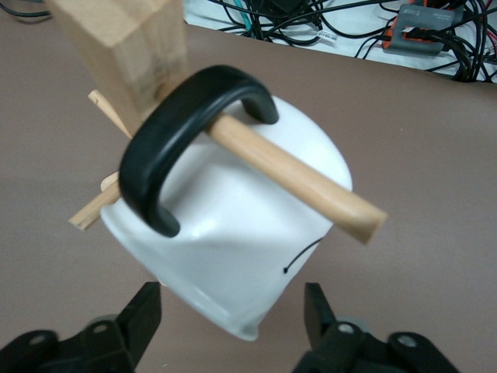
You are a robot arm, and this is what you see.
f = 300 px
lateral move to align with the cup at (234, 242) (centimeters; positive means right) = 0.4
